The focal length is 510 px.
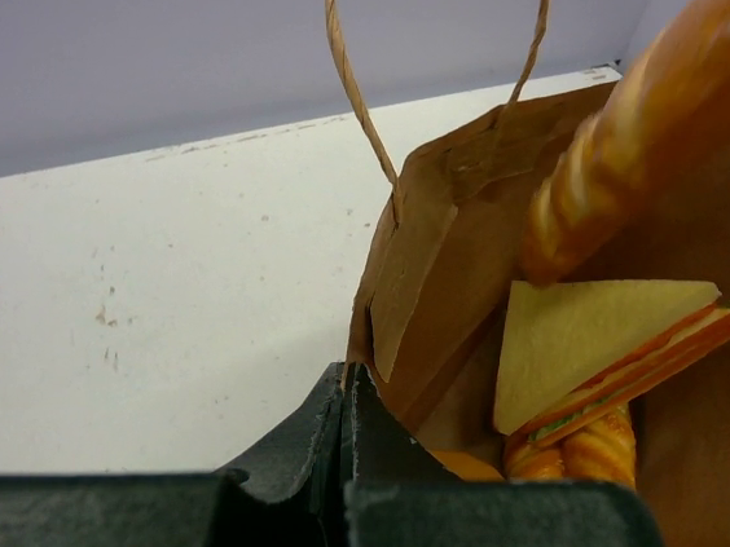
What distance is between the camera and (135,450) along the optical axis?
1.217ft

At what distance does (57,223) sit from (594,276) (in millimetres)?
506

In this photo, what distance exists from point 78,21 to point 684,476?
2.101ft

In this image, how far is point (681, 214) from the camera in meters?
0.281

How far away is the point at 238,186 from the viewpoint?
22.53 inches

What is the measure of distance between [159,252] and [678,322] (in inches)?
17.44

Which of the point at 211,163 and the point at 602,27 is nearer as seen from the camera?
the point at 211,163

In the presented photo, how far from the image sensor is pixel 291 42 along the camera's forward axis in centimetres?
61.2

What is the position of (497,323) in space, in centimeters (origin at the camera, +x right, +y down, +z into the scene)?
(9.9, 3.8, 37.2)

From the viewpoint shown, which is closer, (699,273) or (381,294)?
(381,294)

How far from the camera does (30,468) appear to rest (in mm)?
359

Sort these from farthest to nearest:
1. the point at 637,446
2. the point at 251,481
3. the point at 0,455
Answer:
the point at 0,455, the point at 637,446, the point at 251,481

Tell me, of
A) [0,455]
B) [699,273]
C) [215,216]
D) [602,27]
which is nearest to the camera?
[699,273]

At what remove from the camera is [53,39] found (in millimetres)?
513

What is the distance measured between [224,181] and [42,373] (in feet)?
0.883

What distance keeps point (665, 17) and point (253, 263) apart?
75.1 cm

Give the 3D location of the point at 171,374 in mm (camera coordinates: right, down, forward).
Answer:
(-158, 83, 414)

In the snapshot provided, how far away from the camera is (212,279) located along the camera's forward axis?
0.483 meters

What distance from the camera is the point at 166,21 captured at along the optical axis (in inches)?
21.35

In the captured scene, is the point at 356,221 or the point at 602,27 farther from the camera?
the point at 602,27

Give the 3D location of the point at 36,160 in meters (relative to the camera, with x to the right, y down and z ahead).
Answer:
(-0.375, -0.128, 0.589)

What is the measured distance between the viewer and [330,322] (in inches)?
17.99

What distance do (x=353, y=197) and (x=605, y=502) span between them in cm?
55.0
